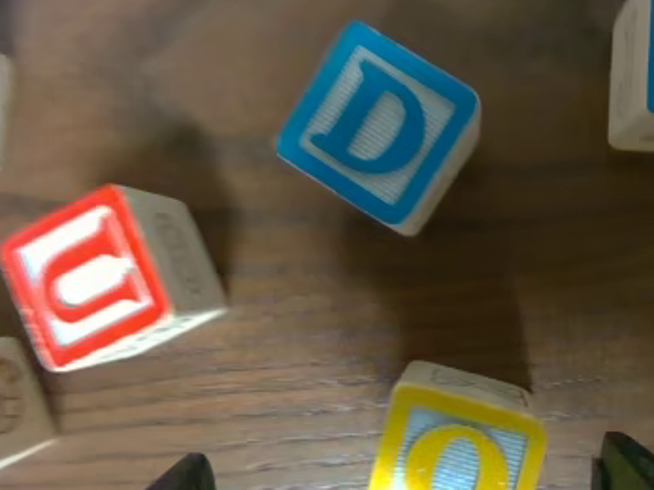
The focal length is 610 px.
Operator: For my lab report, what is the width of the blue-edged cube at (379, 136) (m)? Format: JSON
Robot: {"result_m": 0.033}
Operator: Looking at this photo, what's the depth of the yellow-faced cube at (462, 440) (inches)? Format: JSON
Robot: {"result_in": 4.5}
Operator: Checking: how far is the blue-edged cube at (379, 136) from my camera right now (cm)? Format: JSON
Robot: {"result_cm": 11.8}
